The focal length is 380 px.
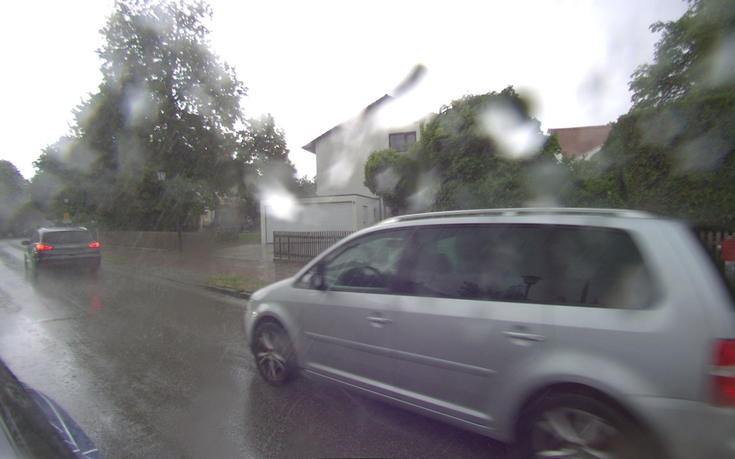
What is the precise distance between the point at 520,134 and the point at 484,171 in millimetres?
1322

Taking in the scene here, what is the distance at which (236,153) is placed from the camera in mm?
29847

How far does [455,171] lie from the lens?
9363 mm

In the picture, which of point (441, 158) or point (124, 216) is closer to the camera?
point (441, 158)

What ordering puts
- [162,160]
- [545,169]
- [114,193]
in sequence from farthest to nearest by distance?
1. [114,193]
2. [162,160]
3. [545,169]

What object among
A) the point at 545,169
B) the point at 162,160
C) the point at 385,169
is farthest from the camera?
the point at 162,160

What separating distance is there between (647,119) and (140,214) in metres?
29.8

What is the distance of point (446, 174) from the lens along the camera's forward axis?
31.8ft

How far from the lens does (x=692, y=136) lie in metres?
6.43

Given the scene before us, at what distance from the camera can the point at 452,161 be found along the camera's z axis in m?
9.27

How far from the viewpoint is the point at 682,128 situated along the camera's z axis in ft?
21.1

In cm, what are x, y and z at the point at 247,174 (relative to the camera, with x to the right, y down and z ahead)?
(-728, -335, 2430)

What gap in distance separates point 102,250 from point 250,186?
539 inches

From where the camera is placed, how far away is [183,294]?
361 inches

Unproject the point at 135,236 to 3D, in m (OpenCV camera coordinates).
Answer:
(-14.73, 0.50, 24.84)

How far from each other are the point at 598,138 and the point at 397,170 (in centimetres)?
3209

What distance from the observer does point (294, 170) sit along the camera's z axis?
28.7 metres

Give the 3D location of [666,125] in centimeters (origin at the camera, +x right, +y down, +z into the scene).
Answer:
(525, -172, 658)

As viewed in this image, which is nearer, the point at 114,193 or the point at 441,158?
the point at 441,158

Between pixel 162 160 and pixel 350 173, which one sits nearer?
pixel 162 160

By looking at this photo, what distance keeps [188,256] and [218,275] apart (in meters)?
9.38

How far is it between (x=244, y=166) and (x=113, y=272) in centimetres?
1315

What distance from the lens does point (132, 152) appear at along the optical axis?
73.3 ft
